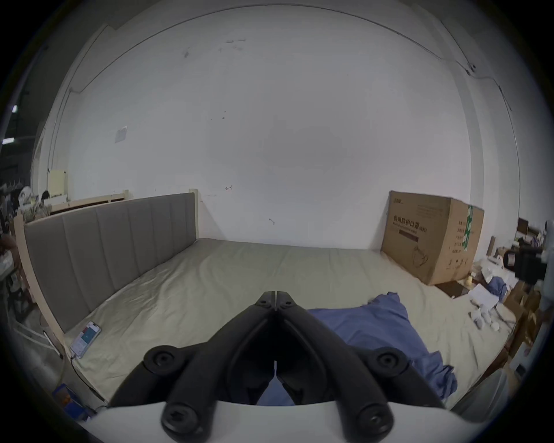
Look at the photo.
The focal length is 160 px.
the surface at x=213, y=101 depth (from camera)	40 inches
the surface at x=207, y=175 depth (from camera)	45 inches
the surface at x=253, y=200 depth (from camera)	46 inches
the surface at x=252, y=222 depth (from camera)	48 inches
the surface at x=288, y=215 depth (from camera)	47 inches
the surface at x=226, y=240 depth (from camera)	47 inches
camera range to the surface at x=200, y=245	41 inches
